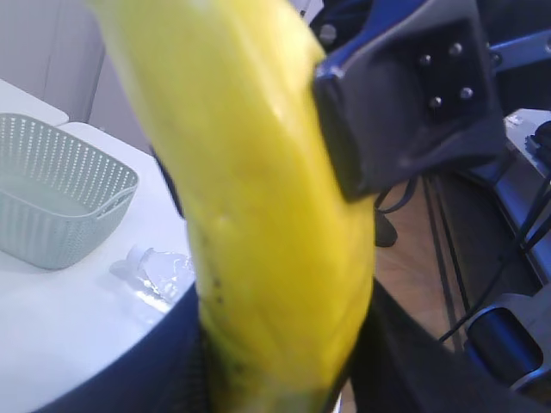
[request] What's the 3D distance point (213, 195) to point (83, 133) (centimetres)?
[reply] Roughly 76.1 centimeters.
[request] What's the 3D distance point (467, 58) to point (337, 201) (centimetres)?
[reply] Roughly 4.3 centimeters.
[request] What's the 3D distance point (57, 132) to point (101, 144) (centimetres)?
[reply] Roughly 17.1 centimeters.
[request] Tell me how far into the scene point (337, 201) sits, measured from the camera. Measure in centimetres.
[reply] The depth is 7.4 centimeters.
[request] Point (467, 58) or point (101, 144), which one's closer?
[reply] Pretty sure it's point (467, 58).
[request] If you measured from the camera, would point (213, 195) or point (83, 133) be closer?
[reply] point (213, 195)
